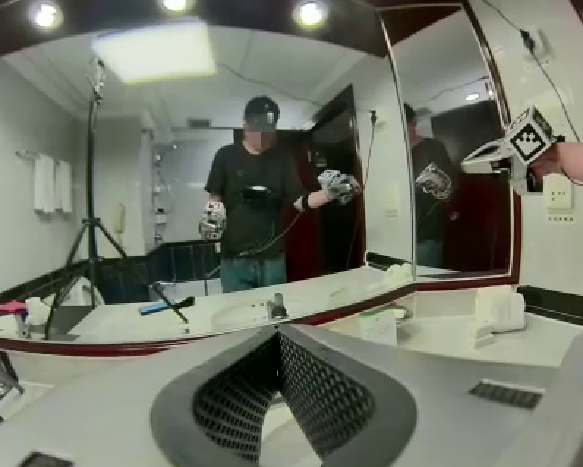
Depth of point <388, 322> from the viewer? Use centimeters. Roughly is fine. 53 centimeters, roughly.
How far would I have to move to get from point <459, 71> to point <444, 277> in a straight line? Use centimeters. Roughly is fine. My estimate is 85 centimeters.
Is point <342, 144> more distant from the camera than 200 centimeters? No.
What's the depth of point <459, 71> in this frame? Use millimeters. 674 millimeters, roughly.
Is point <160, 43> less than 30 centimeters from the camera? No.
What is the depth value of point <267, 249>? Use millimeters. It's about 1158 millimeters away.
